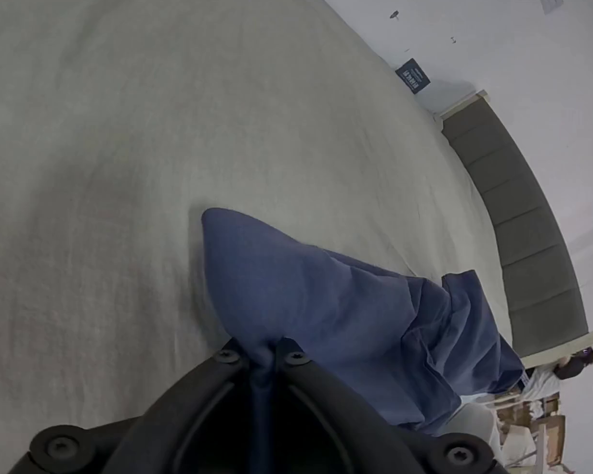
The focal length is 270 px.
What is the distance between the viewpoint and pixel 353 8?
31.68 inches

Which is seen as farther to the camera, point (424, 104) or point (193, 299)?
point (424, 104)

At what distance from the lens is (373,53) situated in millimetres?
815

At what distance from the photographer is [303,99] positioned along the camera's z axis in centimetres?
24.3

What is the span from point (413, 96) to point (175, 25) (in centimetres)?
115.4

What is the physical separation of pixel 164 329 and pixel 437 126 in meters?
1.336

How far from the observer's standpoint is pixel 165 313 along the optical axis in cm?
9.8

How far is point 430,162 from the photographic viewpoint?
58.0 cm

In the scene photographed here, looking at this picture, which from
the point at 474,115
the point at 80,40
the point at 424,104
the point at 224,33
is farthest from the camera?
the point at 424,104

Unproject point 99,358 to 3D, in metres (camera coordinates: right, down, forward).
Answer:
(-0.067, 0.045, 0.073)

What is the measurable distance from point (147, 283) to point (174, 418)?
0.058 meters

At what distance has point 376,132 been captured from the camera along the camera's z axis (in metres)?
0.368

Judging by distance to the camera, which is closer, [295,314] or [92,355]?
[92,355]

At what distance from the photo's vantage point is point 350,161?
0.872 feet

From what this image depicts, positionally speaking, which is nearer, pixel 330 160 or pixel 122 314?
pixel 122 314

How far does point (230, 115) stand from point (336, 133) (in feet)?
0.451

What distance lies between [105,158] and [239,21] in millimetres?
223

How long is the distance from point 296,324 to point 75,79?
167 mm

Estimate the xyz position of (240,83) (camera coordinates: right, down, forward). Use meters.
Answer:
(-0.040, -0.115, 0.180)

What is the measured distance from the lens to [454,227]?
1.768 feet

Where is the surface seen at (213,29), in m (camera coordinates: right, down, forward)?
(-0.067, -0.178, 0.182)

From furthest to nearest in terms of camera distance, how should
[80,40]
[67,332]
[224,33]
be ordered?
[224,33] > [80,40] > [67,332]

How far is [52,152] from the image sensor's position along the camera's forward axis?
0.078m
